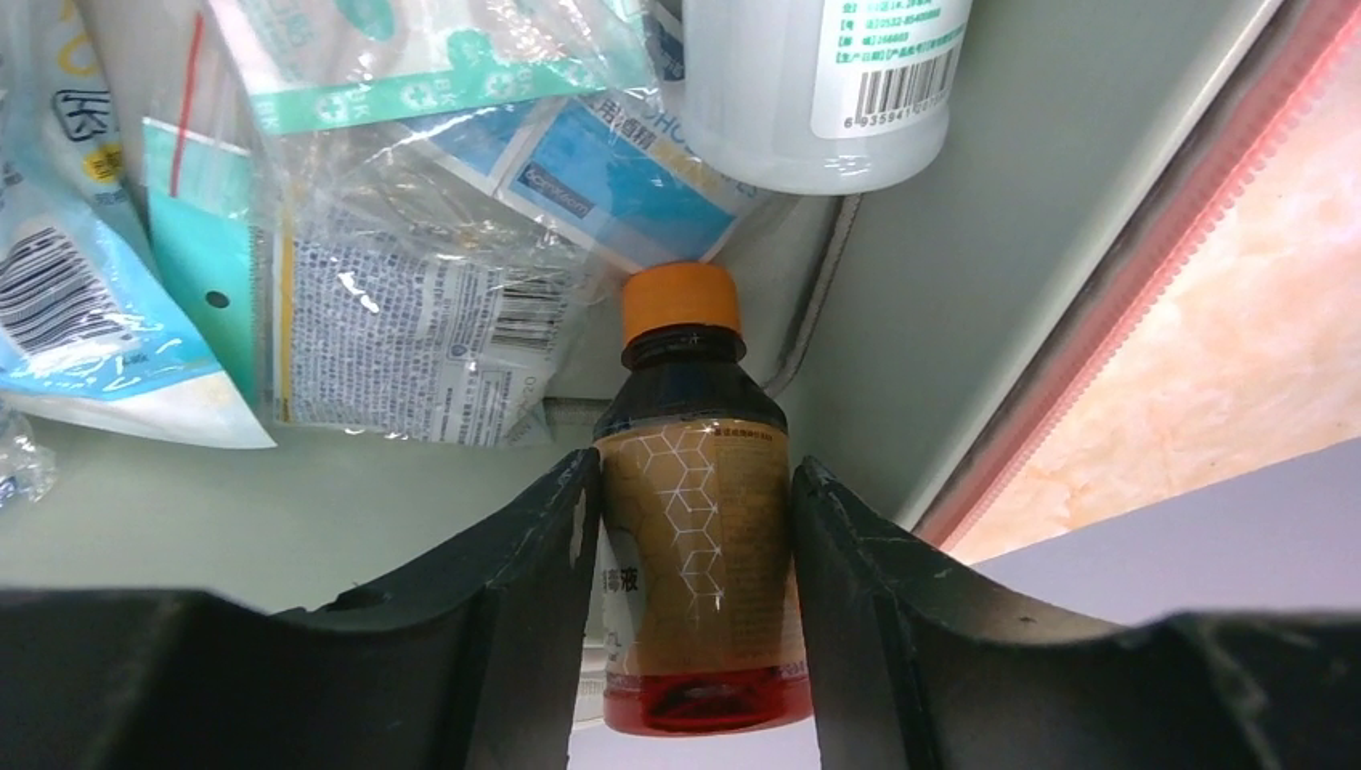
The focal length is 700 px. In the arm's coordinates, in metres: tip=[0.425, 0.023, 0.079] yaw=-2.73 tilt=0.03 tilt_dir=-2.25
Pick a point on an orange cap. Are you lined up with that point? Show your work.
Orange cap: at (682, 292)
Spot straight below the gripper: (691, 474)
Offset right in the image ≈ -0.001 m
Offset up in the image ≈ 0.029 m
Image right, in the arm's axes = (cos(yaw), sin(yaw)) = (cos(-2.73), sin(-2.73)) = (-0.916, -0.400)
Image up, in the arm's axes = (-sin(yaw), cos(yaw)) = (0.400, -0.916)
Move = offset right × image right + offset up × image up = -0.001 × (-0.916, -0.400) + 0.029 × (0.400, -0.916) = (0.013, -0.026) m
New position = tip + move = (0.425, 0.023) + (0.013, -0.026) = (0.438, -0.003) m
Distance to move = √(0.013² + (-0.026)²) = 0.029 m
Lined up (within 0.02 m)? 0.029 ≥ 0.02, so no
